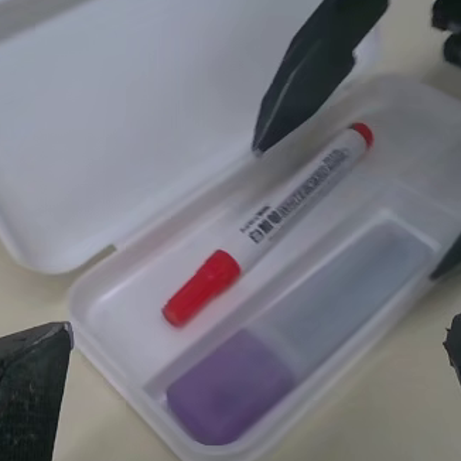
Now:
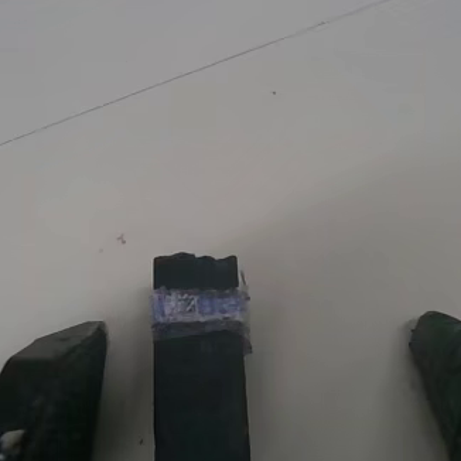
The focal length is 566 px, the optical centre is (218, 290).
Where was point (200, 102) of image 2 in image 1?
out of view
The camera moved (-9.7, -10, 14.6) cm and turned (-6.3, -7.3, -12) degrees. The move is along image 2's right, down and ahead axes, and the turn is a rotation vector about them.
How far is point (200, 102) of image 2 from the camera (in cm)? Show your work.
In image 1: out of view, so can't triangulate
Estimated depth: about 14.3 cm
